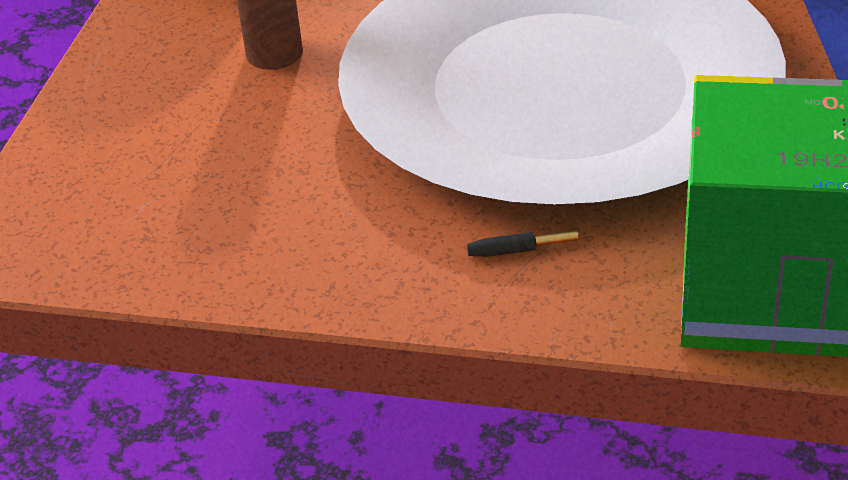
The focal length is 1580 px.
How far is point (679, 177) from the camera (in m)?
0.629
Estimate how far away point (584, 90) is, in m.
0.697
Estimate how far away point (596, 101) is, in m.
0.690
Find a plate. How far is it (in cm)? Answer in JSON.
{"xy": [545, 90], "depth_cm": 69.8}
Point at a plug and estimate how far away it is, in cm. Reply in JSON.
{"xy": [517, 243], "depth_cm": 61.9}
